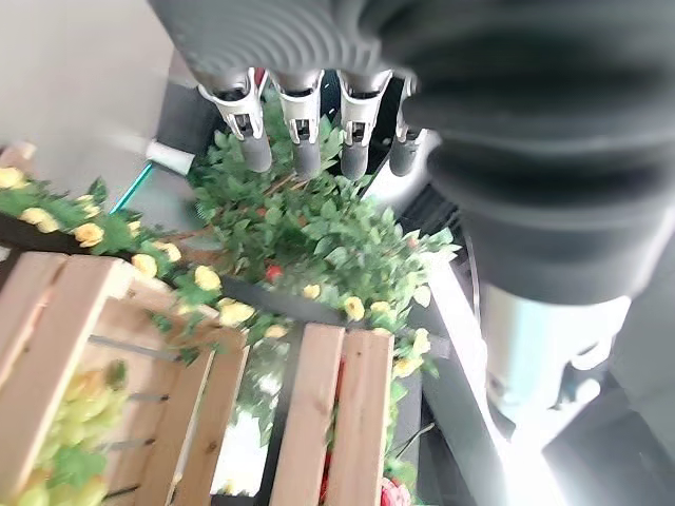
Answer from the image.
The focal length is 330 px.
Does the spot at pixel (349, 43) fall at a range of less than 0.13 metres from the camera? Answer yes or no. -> Yes
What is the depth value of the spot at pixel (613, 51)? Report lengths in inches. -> Looks like 1.8 inches.
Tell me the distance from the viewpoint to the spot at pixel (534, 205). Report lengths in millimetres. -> Approximately 70 millimetres.
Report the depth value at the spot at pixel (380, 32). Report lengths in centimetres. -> Somewhere near 6.8 centimetres.
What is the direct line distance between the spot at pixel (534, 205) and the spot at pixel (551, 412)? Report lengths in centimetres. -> My estimate is 17.1 centimetres.
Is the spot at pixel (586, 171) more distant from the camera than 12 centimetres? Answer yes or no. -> No
